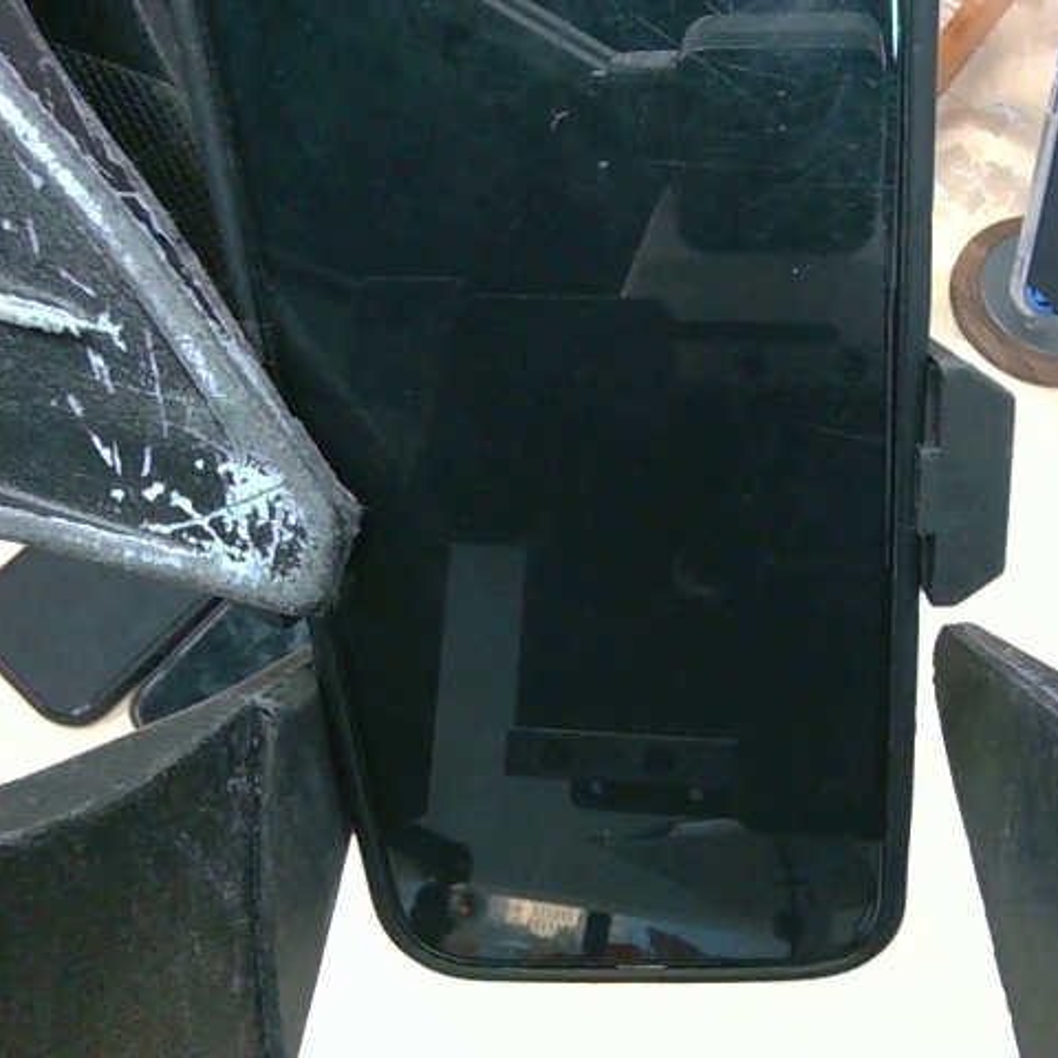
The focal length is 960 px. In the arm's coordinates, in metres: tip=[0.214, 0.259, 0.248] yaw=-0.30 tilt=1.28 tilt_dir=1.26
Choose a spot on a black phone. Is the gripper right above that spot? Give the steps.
Black phone: pixel (576, 203)
Going straight down, the gripper lands at: (658, 642)
Gap right in the picture ≈ -0.010 m
Gap up in the picture ≈ 0.021 m
Picture right, in the arm's axes = (cos(yaw), sin(yaw)) = (cos(-0.30), sin(-0.30)) = (0.955, -0.296)
Picture up, in the arm's axes = (-sin(yaw), cos(yaw)) = (0.296, 0.955)
Move = gap right × picture right + gap up × picture up = -0.010 × (0.955, -0.296) + 0.021 × (0.296, 0.955) = (-0.003, 0.023) m
Goal = tip + move = (0.214, 0.259) + (-0.003, 0.023) = (0.211, 0.282) m
Distance to move = √((-0.003)² + 0.023²) = 0.023 m
Lined up (within 0.02 m)? 0.023 ≥ 0.02, so no
